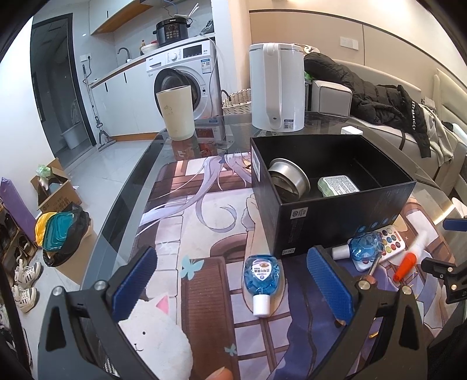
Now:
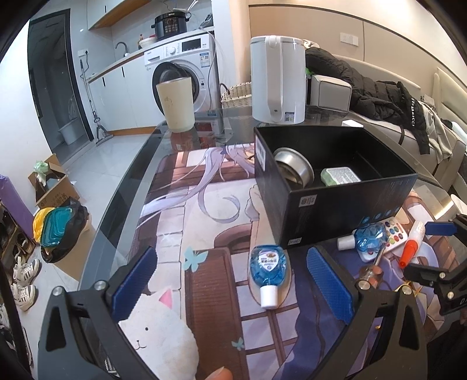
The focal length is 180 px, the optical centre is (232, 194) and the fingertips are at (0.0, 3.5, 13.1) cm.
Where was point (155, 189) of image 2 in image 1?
[154, 198]
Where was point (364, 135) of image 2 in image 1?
[362, 143]
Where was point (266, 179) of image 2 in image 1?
[261, 190]
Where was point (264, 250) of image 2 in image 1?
[258, 260]
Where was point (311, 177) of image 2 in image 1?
[307, 187]
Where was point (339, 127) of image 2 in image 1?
[336, 135]
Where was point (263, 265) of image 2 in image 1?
[256, 275]
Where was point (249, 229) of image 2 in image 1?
[244, 238]
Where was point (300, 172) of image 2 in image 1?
[295, 183]
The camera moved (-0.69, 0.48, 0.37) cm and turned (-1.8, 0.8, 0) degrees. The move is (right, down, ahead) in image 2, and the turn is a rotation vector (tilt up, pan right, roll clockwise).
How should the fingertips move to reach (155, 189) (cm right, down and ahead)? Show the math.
Same point in image 1: (154, 198)
Lens distortion: small
Corrected for the turn = (154, 198) rotated by (1.8, -0.8, 0) degrees = (151, 192)
Parallax in x = 151 - 155 = -4 px, too small to triangulate
Estimated depth ≈ 24.2 cm
Right of the camera ≈ -11.1 cm
Down from the camera ≈ -0.7 cm
From the fingertips = (right, down, depth) - fingertips = (-11.1, -0.7, 24.2) - (0.0, 3.5, 13.1) = (-11.1, -4.2, 11.1) cm
Would closing now pinch that exact spot? no
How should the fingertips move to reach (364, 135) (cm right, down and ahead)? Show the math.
Same point in image 1: (362, 143)
Lens distortion: too large to triangulate
Estimated depth ≈ 20.0 cm
Right of the camera ≈ 19.3 cm
Down from the camera ≈ -8.6 cm
From the fingertips = (right, down, depth) - fingertips = (19.3, -8.6, 20.0) - (0.0, 3.5, 13.1) = (19.3, -12.1, 6.9) cm
Would closing now pinch that exact spot? no
